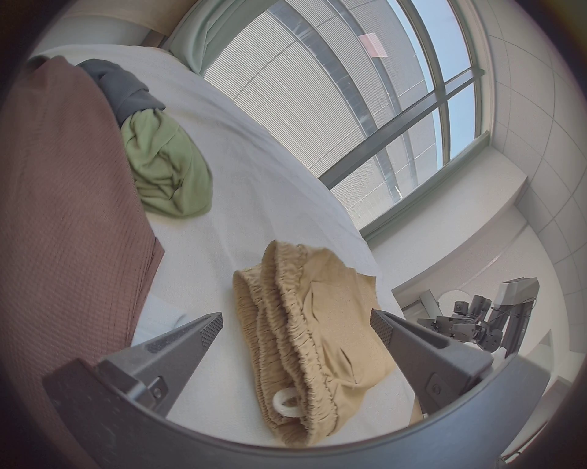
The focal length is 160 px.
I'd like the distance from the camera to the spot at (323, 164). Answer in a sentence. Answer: That's 135.6 centimetres.
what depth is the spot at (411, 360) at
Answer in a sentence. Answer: It's about 4.9 centimetres away.
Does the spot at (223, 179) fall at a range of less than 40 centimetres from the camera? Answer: yep
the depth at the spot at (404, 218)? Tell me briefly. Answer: Estimated at 179.8 centimetres.
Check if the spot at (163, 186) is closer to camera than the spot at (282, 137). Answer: yep
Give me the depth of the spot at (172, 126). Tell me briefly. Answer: Looks like 12.9 centimetres.
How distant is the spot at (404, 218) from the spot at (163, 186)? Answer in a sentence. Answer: That's roughly 230.0 centimetres.
